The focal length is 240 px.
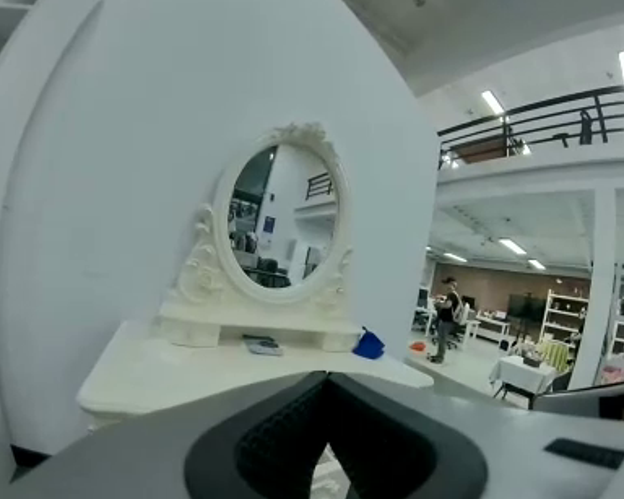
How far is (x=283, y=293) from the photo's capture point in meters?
0.924

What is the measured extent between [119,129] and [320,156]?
0.738m

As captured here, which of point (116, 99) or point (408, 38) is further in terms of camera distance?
point (408, 38)

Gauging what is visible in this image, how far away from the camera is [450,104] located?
4585 millimetres

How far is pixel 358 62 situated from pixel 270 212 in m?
0.897

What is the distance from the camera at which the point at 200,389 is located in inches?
18.52

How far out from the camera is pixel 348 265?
1.043 meters

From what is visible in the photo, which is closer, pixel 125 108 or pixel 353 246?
pixel 125 108

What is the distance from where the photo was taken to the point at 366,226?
109.8cm

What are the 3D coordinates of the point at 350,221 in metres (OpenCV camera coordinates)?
(0.163, -0.119, 1.040)

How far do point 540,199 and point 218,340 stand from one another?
11.461 ft

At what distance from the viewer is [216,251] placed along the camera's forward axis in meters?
0.788

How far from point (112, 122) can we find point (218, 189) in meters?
0.431

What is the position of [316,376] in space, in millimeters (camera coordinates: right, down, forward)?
(1, 57, 103)

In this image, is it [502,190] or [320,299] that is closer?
[320,299]

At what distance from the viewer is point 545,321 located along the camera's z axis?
4.636 meters

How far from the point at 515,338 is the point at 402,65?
7.320m

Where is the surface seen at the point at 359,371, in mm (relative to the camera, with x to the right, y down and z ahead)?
(156, 407, 756)

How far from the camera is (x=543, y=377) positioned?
6.254ft

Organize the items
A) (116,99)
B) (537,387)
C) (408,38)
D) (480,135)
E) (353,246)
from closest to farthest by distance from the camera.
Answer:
(116,99) < (353,246) < (537,387) < (480,135) < (408,38)

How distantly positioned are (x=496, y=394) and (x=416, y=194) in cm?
304.2

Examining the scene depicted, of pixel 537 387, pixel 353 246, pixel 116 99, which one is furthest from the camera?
pixel 537 387

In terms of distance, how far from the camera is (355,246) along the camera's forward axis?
1.069 metres
